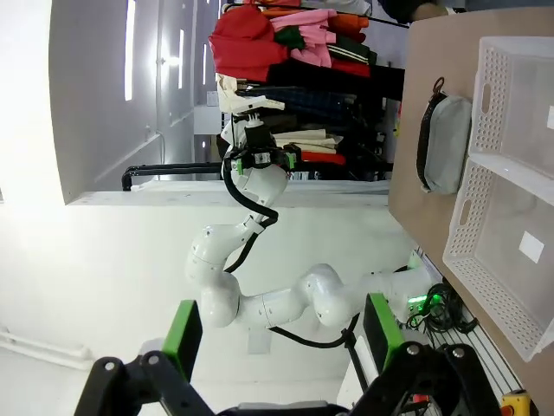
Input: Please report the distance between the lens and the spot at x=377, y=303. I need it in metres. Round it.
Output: 0.14 metres
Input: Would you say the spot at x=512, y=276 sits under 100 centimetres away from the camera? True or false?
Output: True
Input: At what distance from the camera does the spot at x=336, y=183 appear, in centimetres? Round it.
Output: 242 centimetres
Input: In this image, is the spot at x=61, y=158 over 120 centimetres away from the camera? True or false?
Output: True
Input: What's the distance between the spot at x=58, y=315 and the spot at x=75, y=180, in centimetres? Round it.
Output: 132 centimetres
